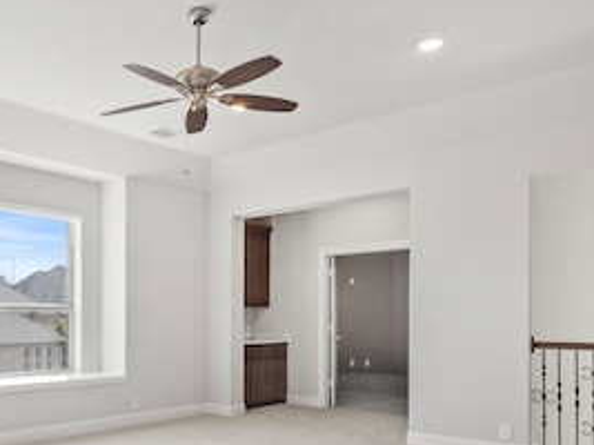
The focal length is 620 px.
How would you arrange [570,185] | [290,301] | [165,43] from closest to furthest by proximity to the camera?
[165,43]
[570,185]
[290,301]

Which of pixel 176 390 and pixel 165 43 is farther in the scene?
pixel 176 390

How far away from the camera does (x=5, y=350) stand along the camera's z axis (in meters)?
5.35

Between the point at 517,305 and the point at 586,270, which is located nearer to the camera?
the point at 517,305

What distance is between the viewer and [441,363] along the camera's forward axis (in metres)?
5.73

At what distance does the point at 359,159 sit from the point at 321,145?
39 centimetres

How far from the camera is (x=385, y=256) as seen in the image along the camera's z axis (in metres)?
11.1

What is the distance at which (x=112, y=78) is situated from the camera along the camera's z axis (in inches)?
185

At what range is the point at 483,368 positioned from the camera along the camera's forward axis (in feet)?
18.1

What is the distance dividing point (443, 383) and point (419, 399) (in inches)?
9.9

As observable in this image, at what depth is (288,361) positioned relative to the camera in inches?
337

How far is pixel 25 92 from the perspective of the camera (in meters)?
4.83

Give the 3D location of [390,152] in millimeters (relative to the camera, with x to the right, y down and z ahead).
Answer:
(772, -588, 6203)

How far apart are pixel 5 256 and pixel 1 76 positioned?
180 centimetres

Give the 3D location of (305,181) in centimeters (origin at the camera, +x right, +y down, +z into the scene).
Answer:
(4, -39, 676)

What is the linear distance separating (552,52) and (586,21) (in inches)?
17.7

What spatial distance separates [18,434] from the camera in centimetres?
489

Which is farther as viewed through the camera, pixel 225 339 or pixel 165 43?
pixel 225 339

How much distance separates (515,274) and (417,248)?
84 centimetres

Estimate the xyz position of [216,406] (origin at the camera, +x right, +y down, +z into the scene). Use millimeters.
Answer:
(-918, 2142, 7040)

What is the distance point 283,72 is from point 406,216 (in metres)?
3.59

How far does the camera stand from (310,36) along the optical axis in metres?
4.35

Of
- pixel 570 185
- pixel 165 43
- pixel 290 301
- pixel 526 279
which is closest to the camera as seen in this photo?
pixel 165 43
